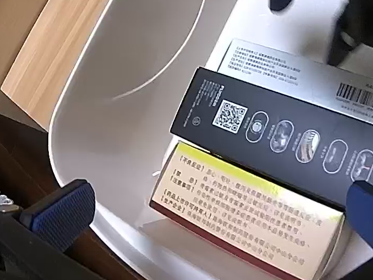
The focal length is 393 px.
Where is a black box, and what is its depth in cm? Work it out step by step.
Position in the image: (286, 139)
Opposite edges: (270, 179), (299, 100)
Size in pixels = sqrt((299 - 270)^2 + (179 - 100)^2) = 84 px
Real size ≈ 4.4 cm
Distance from the camera = focal length * real size / size in pixels = 393 * 4.4 / 84 = 20.6 cm
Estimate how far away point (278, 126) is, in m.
0.202
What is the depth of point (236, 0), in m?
0.336
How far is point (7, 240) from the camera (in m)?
0.076
